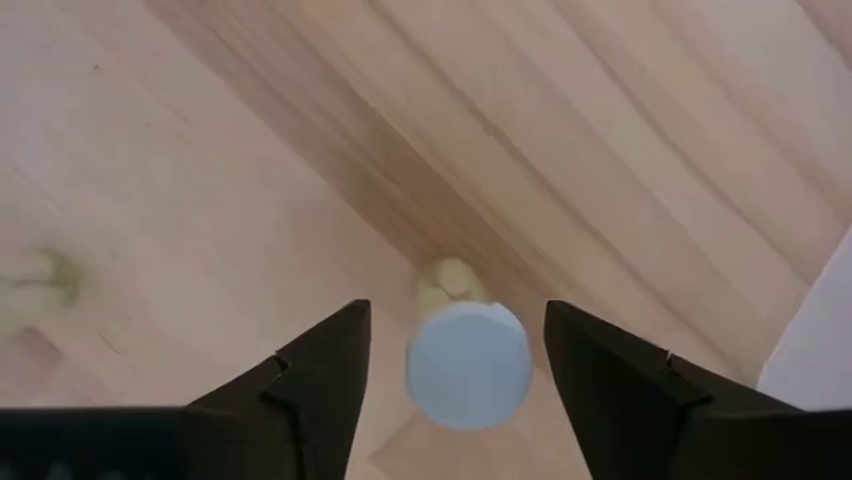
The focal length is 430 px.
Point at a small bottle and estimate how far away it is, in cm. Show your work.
Location: (466, 358)
Edges: (413, 338), (529, 352)
Size in pixels = √((529 − 413)² + (352 − 338)²) = 117 px
Real size ≈ 2.4 cm
Distance = focal length × real size / size in pixels = 430 × 2.4 / 117 = 8.8 cm
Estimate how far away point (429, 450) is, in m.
0.16
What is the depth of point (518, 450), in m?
0.16
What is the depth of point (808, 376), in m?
0.15
